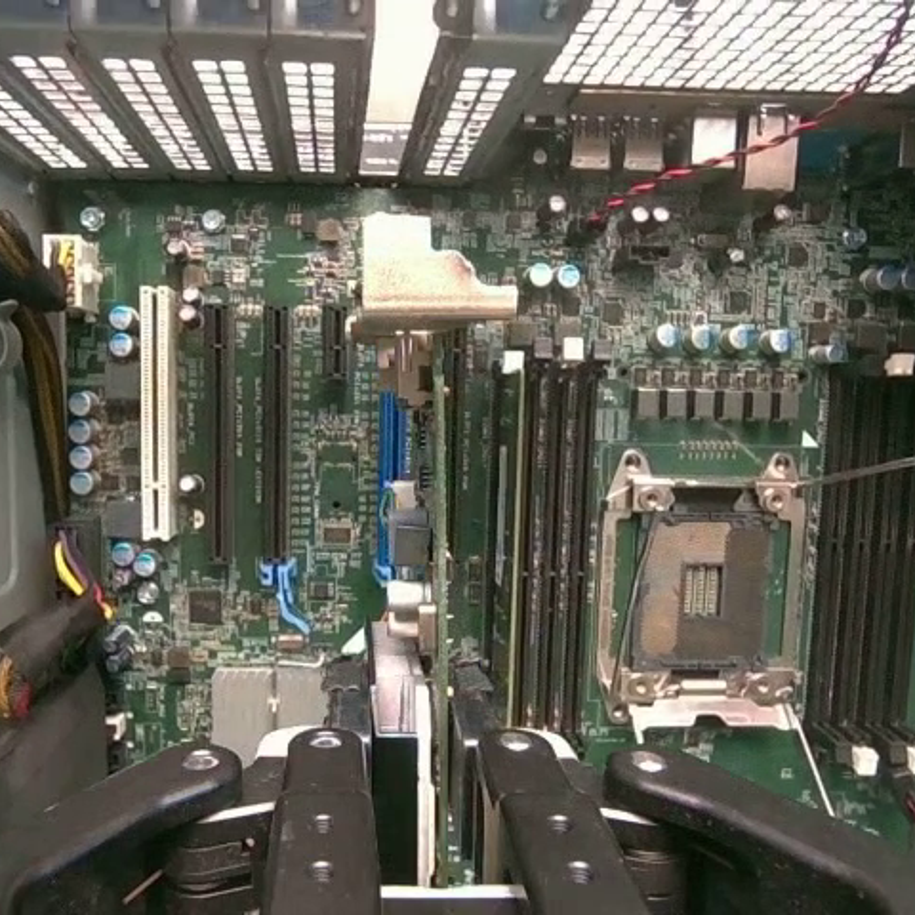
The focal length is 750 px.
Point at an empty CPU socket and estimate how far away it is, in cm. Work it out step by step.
Position in the image: (702, 574)
Endpoints: (599, 587), (799, 590)
Span in pixels = √((799 − 599)² + (590 − 587)²) = 200 px
Real span ≈ 7.7 cm
Distance from the camera = focal length × real span ÷ span in pixels = 750 × 7.7 ÷ 200 = 28.9 cm
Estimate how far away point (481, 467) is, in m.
0.27
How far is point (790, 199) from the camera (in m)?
0.27
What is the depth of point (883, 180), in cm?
25.6
